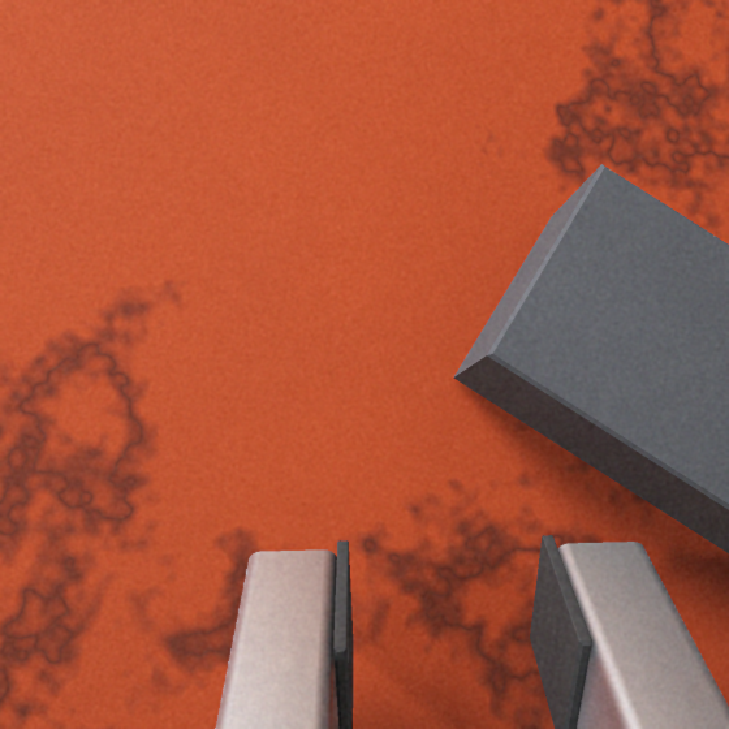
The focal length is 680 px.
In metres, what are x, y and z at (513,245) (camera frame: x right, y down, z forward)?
(0.028, -0.022, 0.126)

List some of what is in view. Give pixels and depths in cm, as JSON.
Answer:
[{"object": "block", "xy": [621, 349], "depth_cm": 10.0}]

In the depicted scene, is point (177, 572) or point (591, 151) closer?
point (177, 572)

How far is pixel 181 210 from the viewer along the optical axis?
121 millimetres

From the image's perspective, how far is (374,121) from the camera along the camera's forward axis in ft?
0.418

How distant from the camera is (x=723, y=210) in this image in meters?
0.131

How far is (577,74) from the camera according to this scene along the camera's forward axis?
13.3cm

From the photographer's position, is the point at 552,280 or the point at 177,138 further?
the point at 177,138

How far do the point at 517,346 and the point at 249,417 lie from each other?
1.84 inches

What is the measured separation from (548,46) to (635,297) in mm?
61

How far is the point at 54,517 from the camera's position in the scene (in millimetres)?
110

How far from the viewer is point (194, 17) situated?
0.128 m

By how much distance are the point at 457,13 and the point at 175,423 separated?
95 millimetres

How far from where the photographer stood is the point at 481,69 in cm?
13.2

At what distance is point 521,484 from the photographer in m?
0.119

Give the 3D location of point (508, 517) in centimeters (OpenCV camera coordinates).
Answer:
(2.5, 2.6, 11.7)

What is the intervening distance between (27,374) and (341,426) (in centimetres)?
5.3
